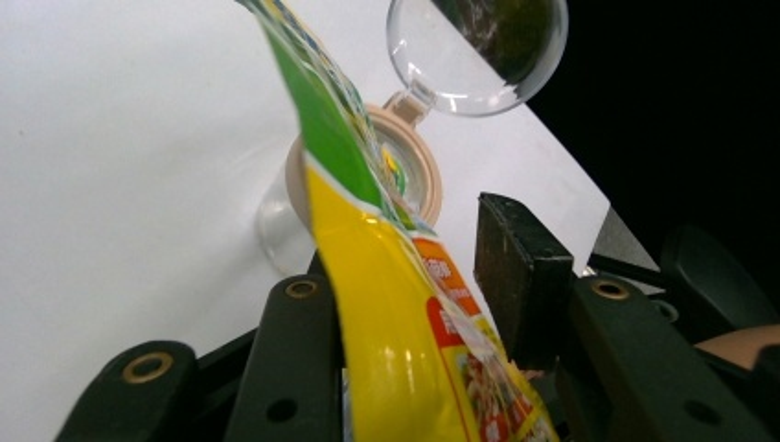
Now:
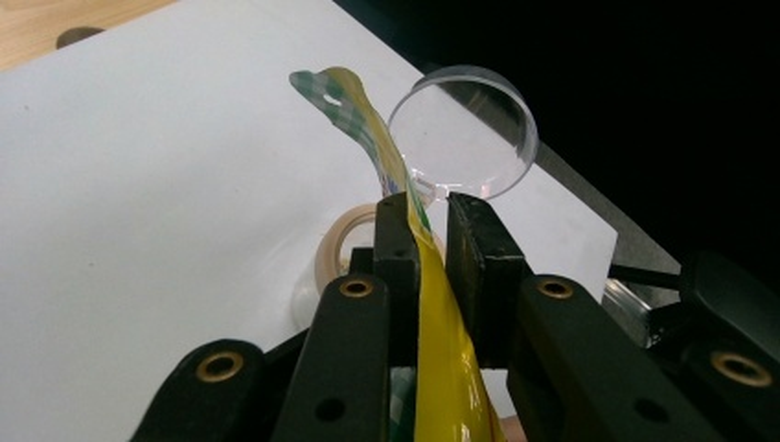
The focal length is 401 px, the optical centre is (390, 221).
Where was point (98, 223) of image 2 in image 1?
[36, 89]
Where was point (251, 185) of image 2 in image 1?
[226, 81]
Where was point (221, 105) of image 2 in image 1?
out of view
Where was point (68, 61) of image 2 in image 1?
out of view
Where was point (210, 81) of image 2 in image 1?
out of view
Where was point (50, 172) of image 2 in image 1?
out of view
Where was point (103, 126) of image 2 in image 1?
out of view
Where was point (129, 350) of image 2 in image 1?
[61, 237]
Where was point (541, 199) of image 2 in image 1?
[538, 156]
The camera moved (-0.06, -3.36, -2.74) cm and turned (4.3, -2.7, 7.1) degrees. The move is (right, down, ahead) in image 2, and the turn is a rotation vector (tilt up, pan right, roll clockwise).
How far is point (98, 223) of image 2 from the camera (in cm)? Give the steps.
Same point in image 1: (36, 89)
Lens distortion: small
Without the rotation = (36, 89) rotated by (-4.3, 2.7, -7.1) degrees = (63, 167)
Disparity in y = 167 - 223 = -56 px
Pixels from centre = 167 - 221 = -54 px
Depth = (focal length * move down - pixels from centre * move ahead) / disparity = (401 * (-3.36) - (-54) * (-2.74)) / (-56) = (-1347.36 - 147.96) / (-56) = -1495.32 / (-56) = 26.7 cm
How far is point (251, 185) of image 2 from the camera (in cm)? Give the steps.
Same point in image 1: (226, 81)
Lens distortion: small
Without the rotation = (226, 81) rotated by (-4.3, 2.7, -7.1) degrees = (237, 135)
Disparity in y = 135 - 185 = -50 px
Pixels from centre = 135 - 221 = -86 px
Depth = (focal length * move down - pixels from centre * move ahead) / disparity = (401 * (-3.36) - (-86) * (-2.74)) / (-50) = (-1347.36 - 235.64) / (-50) = -1583 / (-50) = 31.7 cm
